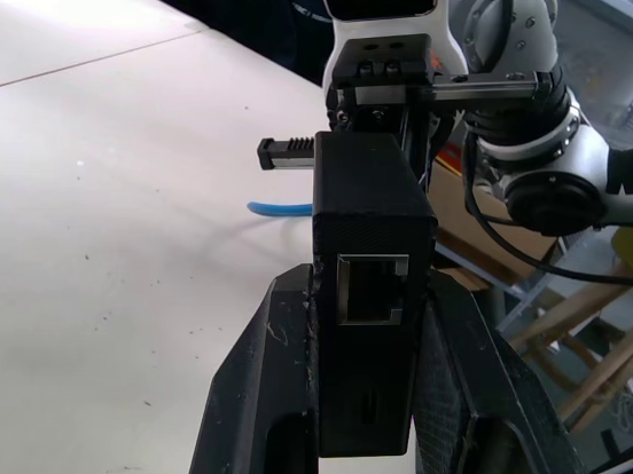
Q: Is the camera more than 200 millimetres away from the box at <368, 229>?
A: No
Q: Estimate depth: pixel <440, 341>.
A: 70 millimetres
Q: Compared with pixel <295, 212>, is pixel <367, 370> closer to the camera?
A: Yes
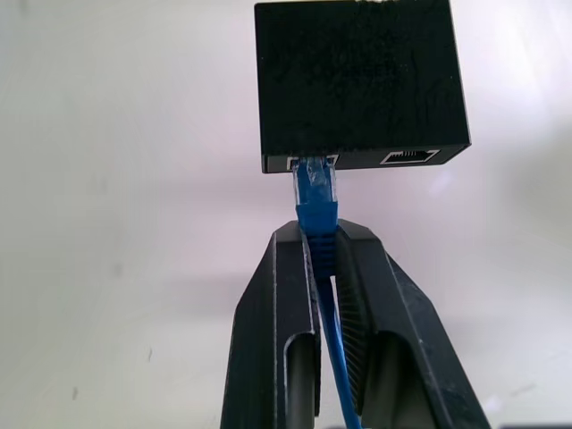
Q: Is the camera more than 200 millimetres away from the small black box at <358, 80>?
A: No
Q: Estimate depth: pixel <299, 248>.
A: 83 millimetres
Q: Compared with pixel <544, 99>, is pixel <387, 117> closer to the camera?
A: Yes
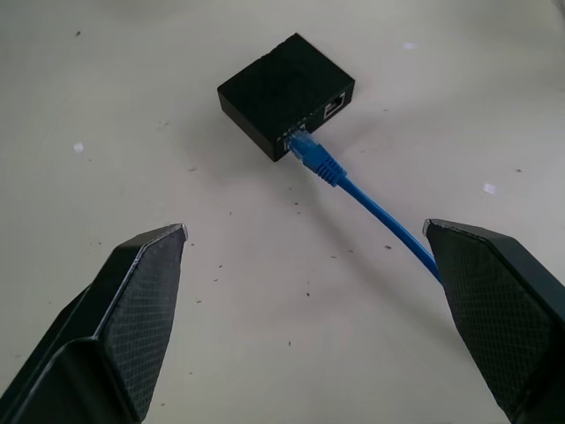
Q: Is the camera more than 300 millimetres away from pixel <278, 306>?
A: No
Q: Estimate depth: pixel <249, 268>.
A: 165 millimetres
Q: Compared with pixel <121, 260>, is the plug at <312, 152> closer to the camera?
A: No
